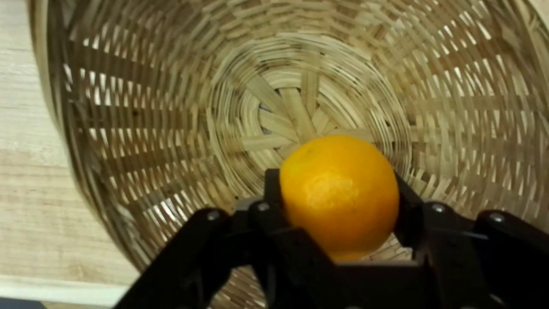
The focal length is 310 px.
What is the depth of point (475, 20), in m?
0.12
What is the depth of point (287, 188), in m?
0.14
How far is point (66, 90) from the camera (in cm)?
11.7
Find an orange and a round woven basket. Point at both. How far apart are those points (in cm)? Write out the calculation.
Orange: pixel (339, 184), depth ≈ 12.6 cm
Round woven basket: pixel (128, 128), depth ≈ 14.2 cm
Offset across the image ≈ 9.5 cm
Depth offset = 14.2 − 12.6 = 1.6 cm
Straight-line distance = √(offset across the image² + depth offset²) = √(9.5² + 1.6²) = 9.6 cm
